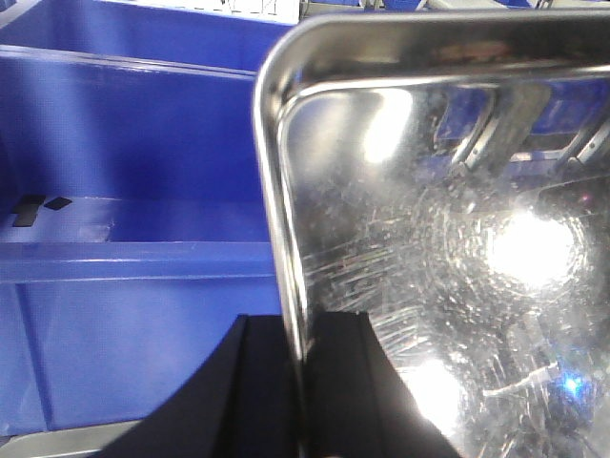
I wonder if the silver tray seen at [429, 239] is further away from the camera than the point at [70, 279].
Options: Yes | No
No
does the camera sit more than 73 millimeters from the point at [356, 292]
Options: No | Yes
Yes
At what distance from the camera does the point at [563, 419] appear?
Options: 169 millimeters | 322 millimeters
169 millimeters
Tell me: the point at [125, 82] or the point at [261, 357], which is nearer the camera?
Options: the point at [125, 82] | the point at [261, 357]
the point at [261, 357]
How far is the point at [563, 419] to the silver tray seen at [429, 239]?
Options: 17 millimeters | 81 millimeters | 37 millimeters
81 millimeters
At what distance from the camera does the point at [68, 69] appear?
Options: 462 millimeters | 248 millimeters
462 millimeters
How far is the point at [315, 431] from me, looking through this camera?
Options: 78 millimeters | 162 millimeters
78 millimeters
How far is the point at [261, 357] to the point at [68, 69]?
Options: 650 millimeters | 927 millimeters | 1324 millimeters | 455 millimeters
455 millimeters
